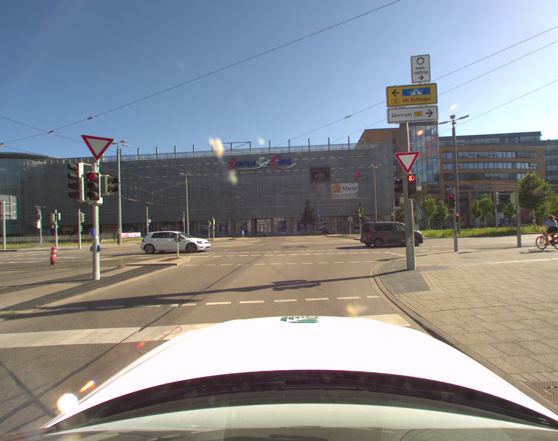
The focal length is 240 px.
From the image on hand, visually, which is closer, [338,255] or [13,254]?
[338,255]

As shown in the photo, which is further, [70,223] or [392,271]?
[70,223]

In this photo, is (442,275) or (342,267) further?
(342,267)

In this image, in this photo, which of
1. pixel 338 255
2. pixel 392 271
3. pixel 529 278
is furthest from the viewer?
pixel 338 255

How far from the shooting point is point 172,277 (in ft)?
24.7

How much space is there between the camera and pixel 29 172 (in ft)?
244

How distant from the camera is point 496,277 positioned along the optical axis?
5.63 meters

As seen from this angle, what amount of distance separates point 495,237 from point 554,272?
1913cm

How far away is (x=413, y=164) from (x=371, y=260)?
14.8ft

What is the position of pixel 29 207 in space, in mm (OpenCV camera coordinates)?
(-70664, -3572, 72828)

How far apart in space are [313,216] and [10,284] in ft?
158

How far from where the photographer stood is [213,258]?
12.0 m

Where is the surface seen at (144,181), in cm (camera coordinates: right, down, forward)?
(-3705, -1059, 6865)

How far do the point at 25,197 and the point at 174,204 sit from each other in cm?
4367

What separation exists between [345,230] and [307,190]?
14.8 metres

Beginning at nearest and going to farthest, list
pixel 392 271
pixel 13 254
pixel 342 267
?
pixel 392 271 < pixel 342 267 < pixel 13 254

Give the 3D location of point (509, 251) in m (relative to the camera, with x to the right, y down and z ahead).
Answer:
(11.02, 1.47, 10.38)

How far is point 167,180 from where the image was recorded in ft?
222

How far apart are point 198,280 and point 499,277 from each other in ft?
26.9

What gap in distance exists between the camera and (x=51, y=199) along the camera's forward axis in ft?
240

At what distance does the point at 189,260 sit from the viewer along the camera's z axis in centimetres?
1150

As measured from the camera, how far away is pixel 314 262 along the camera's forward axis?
1009 cm

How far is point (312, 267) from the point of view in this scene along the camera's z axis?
353 inches
